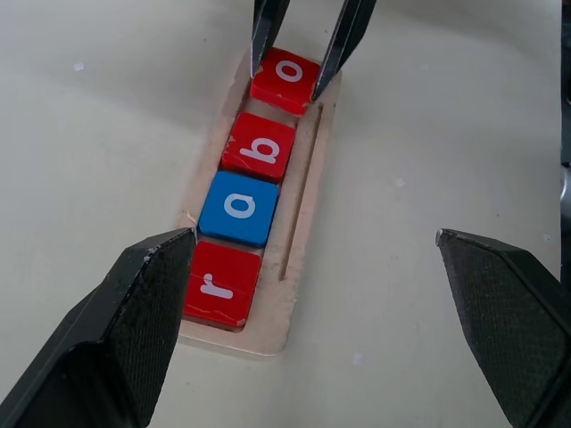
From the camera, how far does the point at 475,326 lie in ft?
0.272

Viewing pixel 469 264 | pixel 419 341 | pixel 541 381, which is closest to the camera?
pixel 541 381

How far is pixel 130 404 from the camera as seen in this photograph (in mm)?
64

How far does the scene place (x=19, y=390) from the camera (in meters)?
0.051

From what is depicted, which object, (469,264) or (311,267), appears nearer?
(469,264)

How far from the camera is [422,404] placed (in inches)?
5.64

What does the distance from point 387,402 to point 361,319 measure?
34 millimetres

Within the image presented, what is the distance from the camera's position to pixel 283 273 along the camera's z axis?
0.153 metres

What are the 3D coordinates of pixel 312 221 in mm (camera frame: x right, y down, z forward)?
(13, 3, 168)

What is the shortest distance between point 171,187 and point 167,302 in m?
0.093

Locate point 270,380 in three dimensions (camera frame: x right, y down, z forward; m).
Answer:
(-0.006, 0.065, 0.138)

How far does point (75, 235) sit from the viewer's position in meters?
0.148

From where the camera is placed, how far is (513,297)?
70 mm

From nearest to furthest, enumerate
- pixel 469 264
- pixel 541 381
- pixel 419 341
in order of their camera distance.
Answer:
pixel 541 381, pixel 469 264, pixel 419 341

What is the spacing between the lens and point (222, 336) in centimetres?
14.0

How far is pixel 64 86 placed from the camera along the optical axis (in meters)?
0.177

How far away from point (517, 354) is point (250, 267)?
0.100 meters

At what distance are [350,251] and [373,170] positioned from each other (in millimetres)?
48

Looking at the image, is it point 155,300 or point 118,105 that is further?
point 118,105

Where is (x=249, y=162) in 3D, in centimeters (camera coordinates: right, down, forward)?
(-1.7, -2.5, 16.8)

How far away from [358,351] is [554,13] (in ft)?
0.998

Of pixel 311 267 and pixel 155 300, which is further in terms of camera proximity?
pixel 311 267

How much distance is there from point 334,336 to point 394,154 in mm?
102
